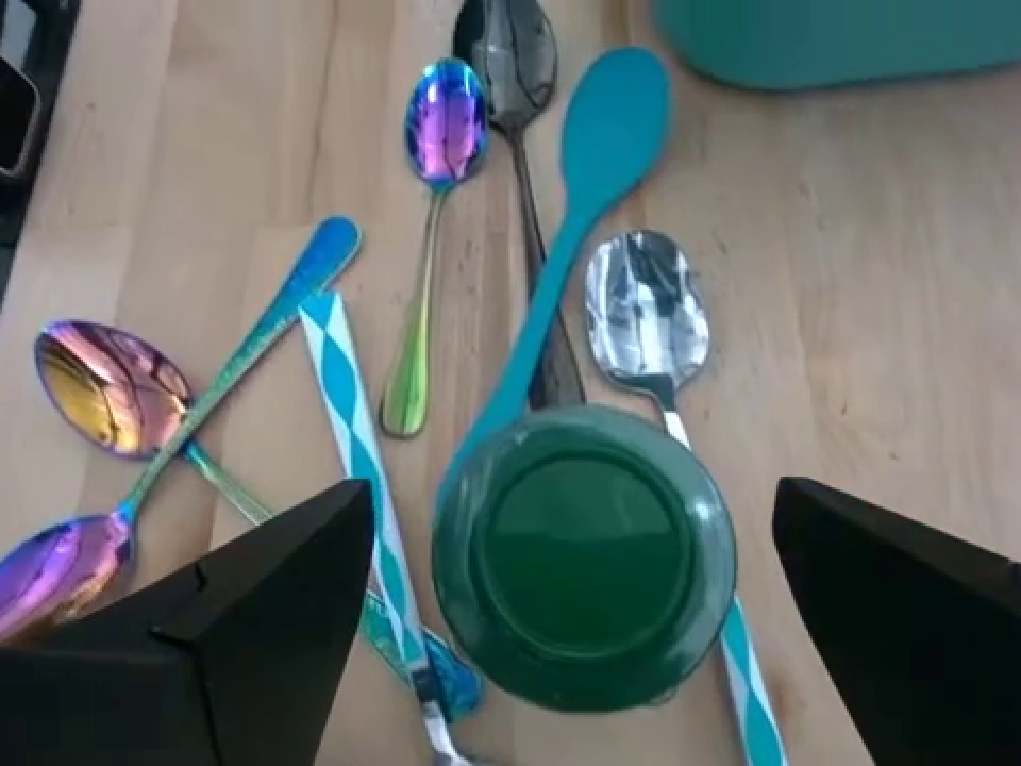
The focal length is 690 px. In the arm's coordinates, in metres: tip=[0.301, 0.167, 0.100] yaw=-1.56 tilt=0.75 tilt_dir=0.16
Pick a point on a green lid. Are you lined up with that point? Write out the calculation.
Green lid: at (581, 558)
Going straight down, the gripper lands at: (572, 502)
Offset right in the image: about 0.002 m
Offset up in the image: about -0.010 m
Image right, in the arm's axes = (cos(yaw), sin(yaw)) = (cos(-1.56), sin(-1.56)) = (0.011, -1.000)
Image up, in the arm's axes = (-sin(yaw), cos(yaw)) = (1.000, 0.011)
Move = offset right * image right + offset up * image up = 0.002 * (0.011, -1.000) + (-0.010) * (1.000, 0.011) = (-0.010, -0.002) m
Target = tip + move = (0.301, 0.167) + (-0.010, -0.002) = (0.291, 0.165) m
Length of the move = sqrt((-0.010)^2 + (-0.002)^2) = 0.010 m
Lined up (within 0.02 m)? 0.010 < 0.02, so yes
